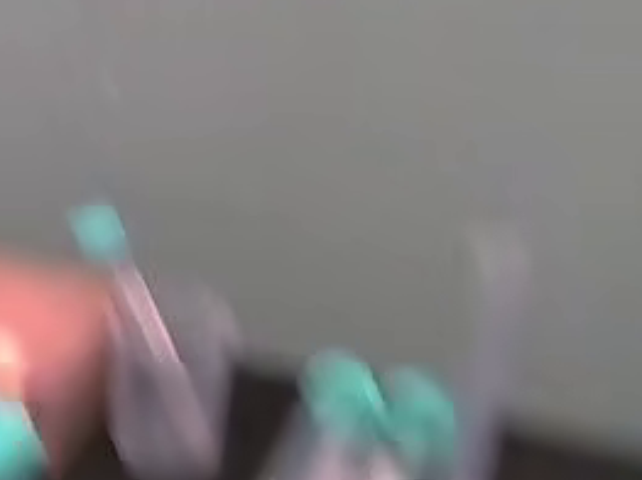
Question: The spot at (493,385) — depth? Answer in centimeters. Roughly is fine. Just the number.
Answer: 41

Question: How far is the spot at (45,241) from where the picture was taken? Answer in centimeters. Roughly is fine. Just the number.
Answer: 84

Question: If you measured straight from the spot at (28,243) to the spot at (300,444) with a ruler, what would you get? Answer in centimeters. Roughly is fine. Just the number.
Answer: 46

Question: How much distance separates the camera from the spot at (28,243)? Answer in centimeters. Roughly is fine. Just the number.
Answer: 85

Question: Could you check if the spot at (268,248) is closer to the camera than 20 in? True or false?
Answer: false

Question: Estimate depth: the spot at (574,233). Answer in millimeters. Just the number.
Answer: 752

